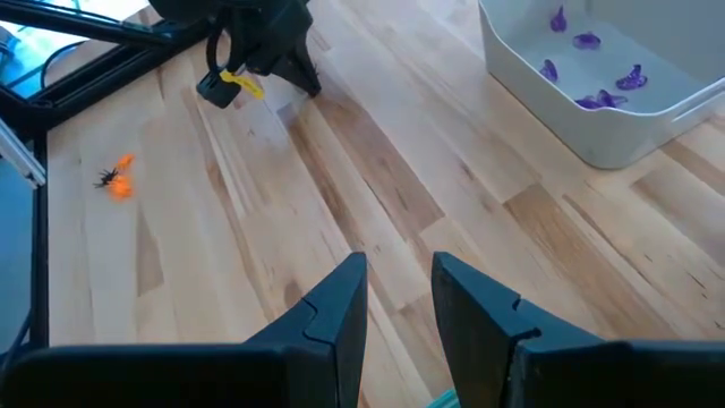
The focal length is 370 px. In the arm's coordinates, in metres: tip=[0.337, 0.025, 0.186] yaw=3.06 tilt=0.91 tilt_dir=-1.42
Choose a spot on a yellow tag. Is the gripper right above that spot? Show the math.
Yellow tag: pixel (241, 83)
Where the gripper would land: (459, 354)
Gap right in the image ≈ -0.179 m
Gap up in the image ≈ 0.252 m
Image right, in the arm's axes = (cos(yaw), sin(yaw)) = (cos(3.06), sin(3.06)) = (-0.997, 0.082)
Image up, in the arm's axes = (-sin(yaw), cos(yaw)) = (-0.082, -0.997)
Move = gap right * image right + gap up * image up = -0.179 * (-0.997, 0.082) + 0.252 * (-0.082, -0.997) = (0.158, -0.266) m
Target = tip + move = (0.337, 0.025) + (0.158, -0.266) = (0.495, -0.241) m
Length of the move = sqrt(0.158^2 + (-0.266)^2) = 0.309 m
Lined up (within 0.02 m)? 0.309 >= 0.02, so no
